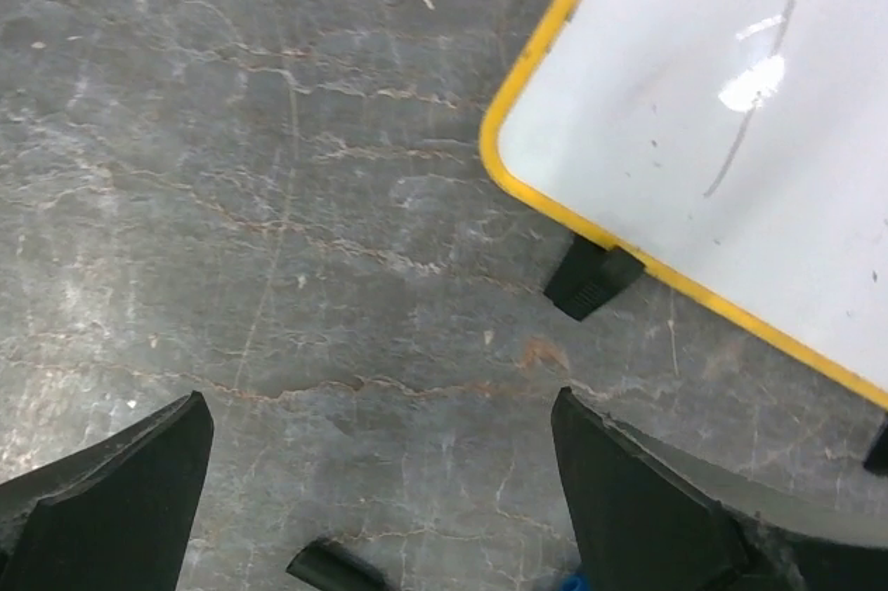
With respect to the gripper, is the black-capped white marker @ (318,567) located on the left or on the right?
left
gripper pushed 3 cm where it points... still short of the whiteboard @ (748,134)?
yes
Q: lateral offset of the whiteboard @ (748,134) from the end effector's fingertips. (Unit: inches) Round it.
right 4 in
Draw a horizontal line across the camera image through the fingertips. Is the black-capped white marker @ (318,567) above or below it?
below
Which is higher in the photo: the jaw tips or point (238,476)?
the jaw tips
